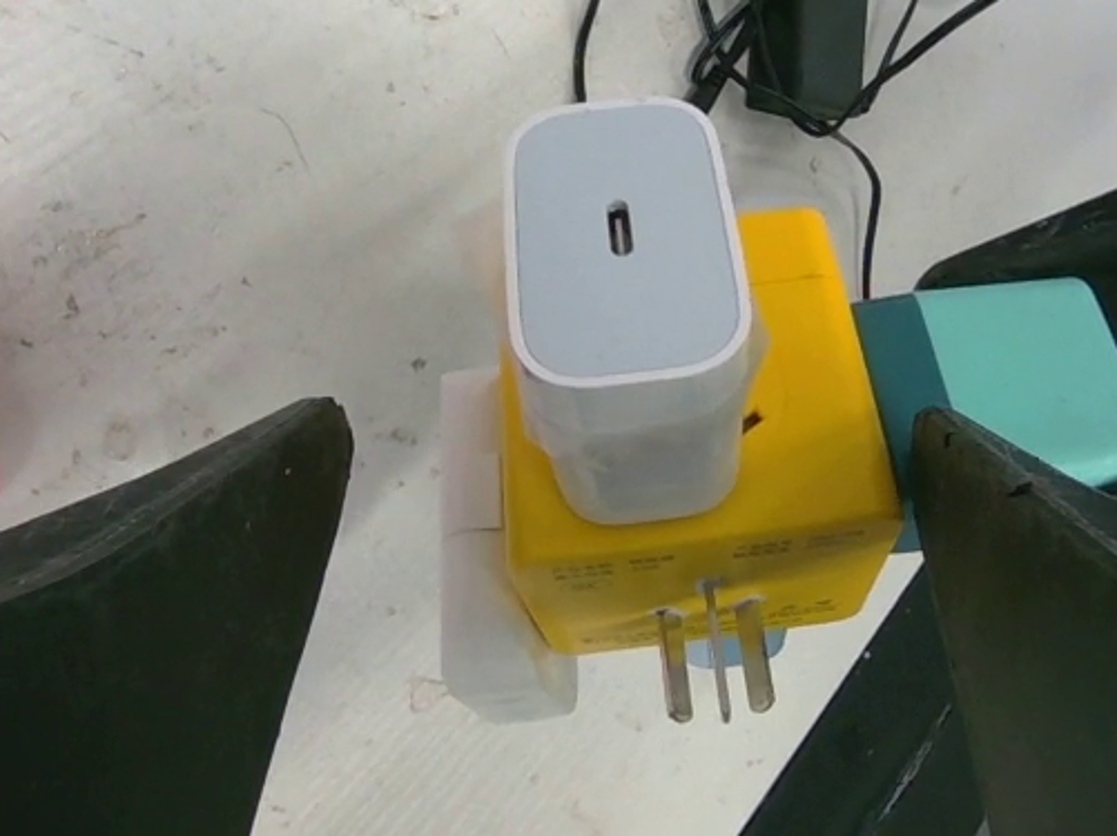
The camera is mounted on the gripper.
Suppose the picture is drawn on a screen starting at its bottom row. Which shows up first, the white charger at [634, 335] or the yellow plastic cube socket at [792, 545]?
the yellow plastic cube socket
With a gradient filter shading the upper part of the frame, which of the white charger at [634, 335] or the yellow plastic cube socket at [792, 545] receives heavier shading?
the white charger
